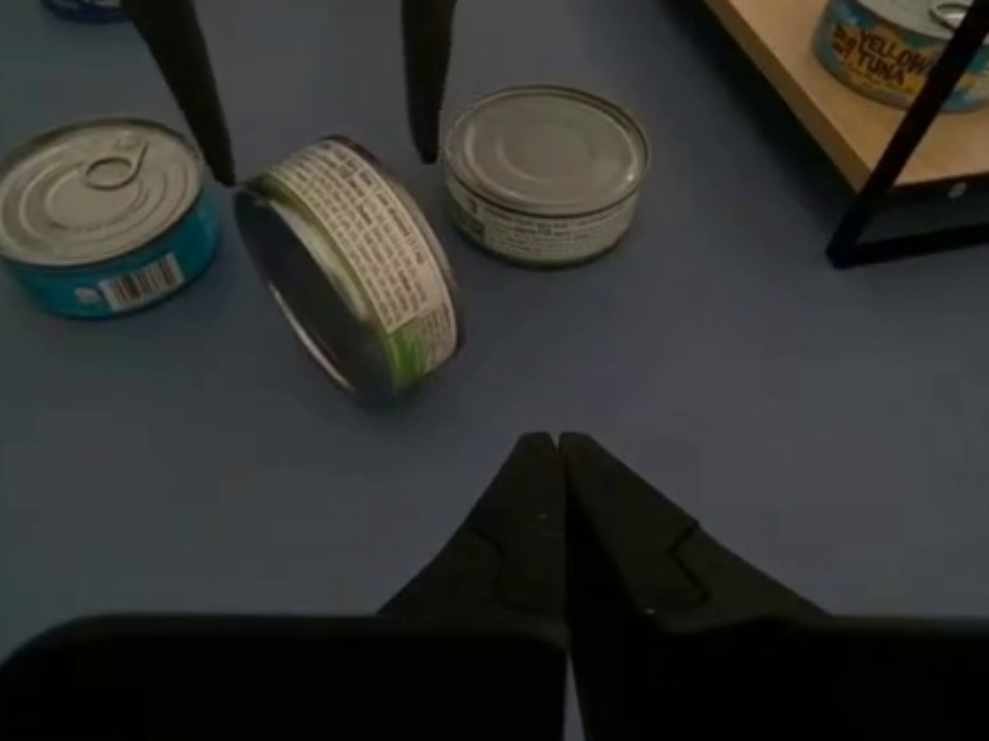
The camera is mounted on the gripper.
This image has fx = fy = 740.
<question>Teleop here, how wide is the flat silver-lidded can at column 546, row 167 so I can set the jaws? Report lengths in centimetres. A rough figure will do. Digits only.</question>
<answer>8</answer>
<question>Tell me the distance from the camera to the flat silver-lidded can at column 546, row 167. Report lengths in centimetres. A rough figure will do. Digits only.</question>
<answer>30</answer>
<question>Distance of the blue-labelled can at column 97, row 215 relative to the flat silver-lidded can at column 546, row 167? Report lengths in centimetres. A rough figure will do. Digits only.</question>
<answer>18</answer>
